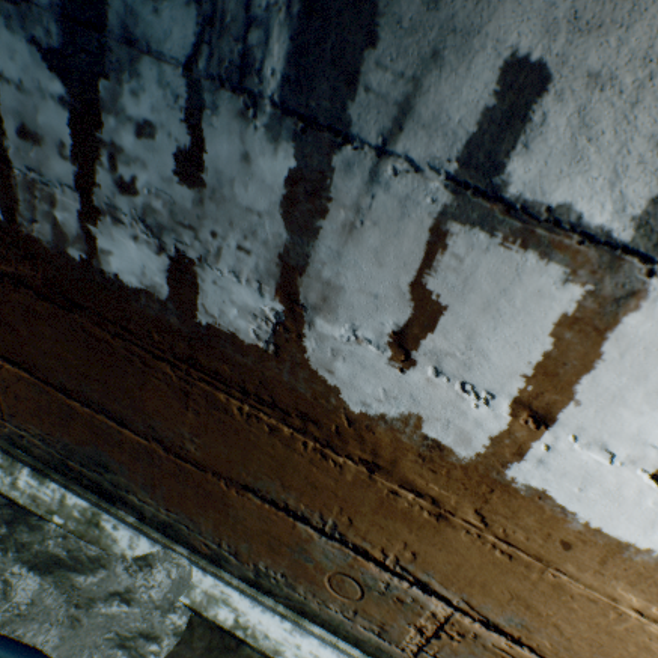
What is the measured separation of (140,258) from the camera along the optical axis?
1130 millimetres

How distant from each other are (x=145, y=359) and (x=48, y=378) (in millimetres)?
442

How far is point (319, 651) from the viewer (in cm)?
150

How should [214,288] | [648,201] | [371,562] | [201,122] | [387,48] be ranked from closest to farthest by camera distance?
1. [648,201]
2. [387,48]
3. [201,122]
4. [214,288]
5. [371,562]

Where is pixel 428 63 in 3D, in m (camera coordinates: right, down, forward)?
(0.15, -0.38, 0.72)

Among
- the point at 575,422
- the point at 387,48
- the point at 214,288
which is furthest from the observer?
the point at 214,288

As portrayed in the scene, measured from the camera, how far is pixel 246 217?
37.9 inches

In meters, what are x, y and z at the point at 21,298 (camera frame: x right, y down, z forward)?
(-0.82, -0.07, 1.39)

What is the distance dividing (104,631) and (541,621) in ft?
4.16

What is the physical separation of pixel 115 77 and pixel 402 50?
1.81 ft

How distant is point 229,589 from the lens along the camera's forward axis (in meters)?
1.59

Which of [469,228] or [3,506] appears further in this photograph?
[3,506]

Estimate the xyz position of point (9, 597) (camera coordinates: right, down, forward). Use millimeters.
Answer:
(-999, 851, 1532)

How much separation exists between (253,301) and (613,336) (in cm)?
69

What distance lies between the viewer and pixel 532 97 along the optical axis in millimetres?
675

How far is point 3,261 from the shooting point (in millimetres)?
1348

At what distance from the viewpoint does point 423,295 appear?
87 cm

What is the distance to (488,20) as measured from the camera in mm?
664

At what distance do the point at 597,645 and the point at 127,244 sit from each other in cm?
143

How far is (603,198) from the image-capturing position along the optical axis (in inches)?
26.8

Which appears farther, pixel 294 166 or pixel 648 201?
pixel 294 166

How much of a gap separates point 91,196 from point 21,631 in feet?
4.29
